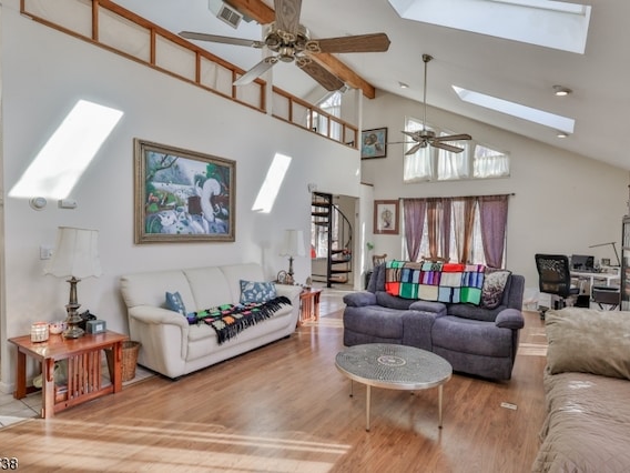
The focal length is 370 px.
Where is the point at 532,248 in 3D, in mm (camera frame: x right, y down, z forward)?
(4154, 219, 7115)

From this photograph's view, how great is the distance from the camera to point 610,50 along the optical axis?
247 centimetres

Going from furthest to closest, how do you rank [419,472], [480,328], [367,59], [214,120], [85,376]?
[367,59] → [214,120] → [480,328] → [85,376] → [419,472]

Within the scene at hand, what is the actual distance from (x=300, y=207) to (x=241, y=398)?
3.57 metres

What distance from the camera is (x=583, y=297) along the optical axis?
5795 mm

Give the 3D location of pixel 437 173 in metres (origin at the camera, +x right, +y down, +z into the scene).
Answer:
(2.67, -1.37, 8.11)

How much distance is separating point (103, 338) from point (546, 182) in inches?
292

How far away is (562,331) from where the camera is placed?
238cm

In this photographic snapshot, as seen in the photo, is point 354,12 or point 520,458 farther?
point 354,12

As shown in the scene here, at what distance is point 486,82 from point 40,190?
469 cm

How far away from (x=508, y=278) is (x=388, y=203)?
493 centimetres

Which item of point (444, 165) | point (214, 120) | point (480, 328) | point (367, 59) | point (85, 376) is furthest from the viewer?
point (444, 165)

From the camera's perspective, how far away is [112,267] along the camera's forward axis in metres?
3.66

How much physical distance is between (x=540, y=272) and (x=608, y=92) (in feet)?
10.6

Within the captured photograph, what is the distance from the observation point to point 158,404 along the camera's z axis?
2.92 meters

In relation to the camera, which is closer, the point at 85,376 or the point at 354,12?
the point at 85,376

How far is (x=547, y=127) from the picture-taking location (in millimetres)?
5324

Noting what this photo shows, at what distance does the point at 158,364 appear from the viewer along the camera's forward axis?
3.35 m

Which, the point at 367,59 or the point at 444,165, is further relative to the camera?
the point at 444,165

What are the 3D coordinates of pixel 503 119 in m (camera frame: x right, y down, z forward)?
(2.99, -1.86, 5.92)

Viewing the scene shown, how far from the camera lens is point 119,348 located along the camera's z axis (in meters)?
3.10

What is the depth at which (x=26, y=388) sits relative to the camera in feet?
9.65

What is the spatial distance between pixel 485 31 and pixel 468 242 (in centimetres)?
523
